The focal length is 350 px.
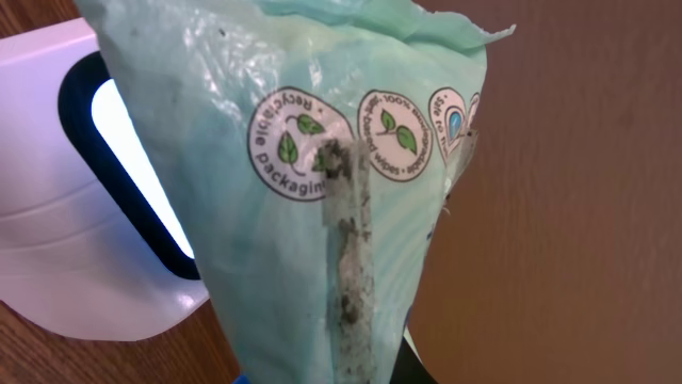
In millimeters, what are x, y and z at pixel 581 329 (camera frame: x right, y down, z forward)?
(167, 95, 235)

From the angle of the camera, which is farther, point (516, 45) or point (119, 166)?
point (516, 45)

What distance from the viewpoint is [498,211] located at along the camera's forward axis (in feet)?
0.70

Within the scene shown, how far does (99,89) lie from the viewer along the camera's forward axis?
87mm

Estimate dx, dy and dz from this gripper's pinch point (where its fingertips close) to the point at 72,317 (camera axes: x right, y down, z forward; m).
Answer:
(-0.083, 0.005, 0.012)

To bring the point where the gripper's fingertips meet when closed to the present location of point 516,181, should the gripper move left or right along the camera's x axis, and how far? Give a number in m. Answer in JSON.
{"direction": "right", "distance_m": 0.103}

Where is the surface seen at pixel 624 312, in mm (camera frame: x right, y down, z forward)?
(180, 76, 215)

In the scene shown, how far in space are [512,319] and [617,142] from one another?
0.15 meters

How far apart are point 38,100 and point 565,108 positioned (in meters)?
0.20

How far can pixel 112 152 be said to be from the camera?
0.298ft

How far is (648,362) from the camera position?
228mm

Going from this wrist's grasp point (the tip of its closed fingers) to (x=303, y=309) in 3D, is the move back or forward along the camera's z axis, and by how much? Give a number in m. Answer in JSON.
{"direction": "back", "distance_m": 0.039}

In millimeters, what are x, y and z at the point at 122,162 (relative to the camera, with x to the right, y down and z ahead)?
(-58, -8, 93)

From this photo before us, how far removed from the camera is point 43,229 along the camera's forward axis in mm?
86

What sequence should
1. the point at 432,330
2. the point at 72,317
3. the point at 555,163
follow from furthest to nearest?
the point at 432,330 → the point at 555,163 → the point at 72,317

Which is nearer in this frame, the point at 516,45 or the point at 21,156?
the point at 21,156

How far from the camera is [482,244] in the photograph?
23.0cm

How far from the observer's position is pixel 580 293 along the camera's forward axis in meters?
0.22

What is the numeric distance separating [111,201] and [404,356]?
0.08 meters

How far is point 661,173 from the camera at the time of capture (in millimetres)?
167

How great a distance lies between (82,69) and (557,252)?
0.803 ft

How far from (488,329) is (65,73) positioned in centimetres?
29.8

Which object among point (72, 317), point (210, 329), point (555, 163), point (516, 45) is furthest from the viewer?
point (210, 329)

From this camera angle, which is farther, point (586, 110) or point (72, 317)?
point (586, 110)

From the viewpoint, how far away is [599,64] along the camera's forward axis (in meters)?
0.15

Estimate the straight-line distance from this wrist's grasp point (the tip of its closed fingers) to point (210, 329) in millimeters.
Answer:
142
